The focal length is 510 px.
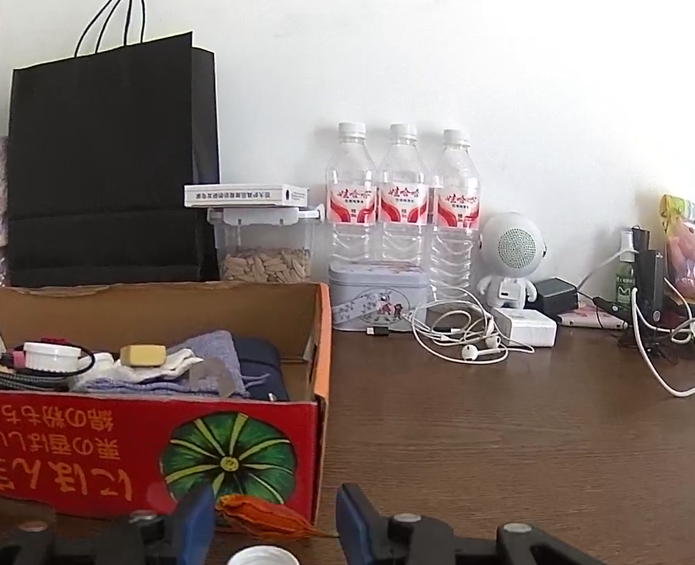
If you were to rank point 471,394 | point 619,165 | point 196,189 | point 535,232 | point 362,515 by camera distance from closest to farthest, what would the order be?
point 362,515 → point 471,394 → point 196,189 → point 535,232 → point 619,165

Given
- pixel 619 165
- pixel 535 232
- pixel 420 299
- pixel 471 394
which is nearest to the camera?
pixel 471 394

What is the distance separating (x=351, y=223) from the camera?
597 mm

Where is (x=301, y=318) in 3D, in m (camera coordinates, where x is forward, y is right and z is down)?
(0.419, -0.038, 0.030)

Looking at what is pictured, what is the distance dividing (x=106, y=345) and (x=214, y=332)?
112mm

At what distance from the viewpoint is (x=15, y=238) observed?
53.3cm

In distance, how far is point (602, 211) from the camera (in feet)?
2.14

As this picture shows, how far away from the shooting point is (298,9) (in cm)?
59.4

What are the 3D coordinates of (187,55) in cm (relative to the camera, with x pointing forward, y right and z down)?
(48.8, -16.0, -25.1)

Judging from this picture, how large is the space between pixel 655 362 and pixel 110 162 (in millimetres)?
648

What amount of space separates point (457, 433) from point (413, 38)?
0.51 metres

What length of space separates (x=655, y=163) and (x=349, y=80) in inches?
17.89

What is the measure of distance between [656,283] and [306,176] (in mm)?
486

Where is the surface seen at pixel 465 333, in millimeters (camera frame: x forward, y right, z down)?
(530, 126, 51)

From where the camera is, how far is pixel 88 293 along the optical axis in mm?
405

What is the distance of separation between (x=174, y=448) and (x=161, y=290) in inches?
9.35

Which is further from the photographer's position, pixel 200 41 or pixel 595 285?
pixel 595 285

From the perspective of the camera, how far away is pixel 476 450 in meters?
0.30

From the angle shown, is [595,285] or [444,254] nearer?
[444,254]

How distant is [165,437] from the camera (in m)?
0.19

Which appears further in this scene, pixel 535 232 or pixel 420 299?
pixel 535 232

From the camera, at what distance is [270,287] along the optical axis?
41.2 cm

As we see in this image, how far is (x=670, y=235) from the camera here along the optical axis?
2.048ft
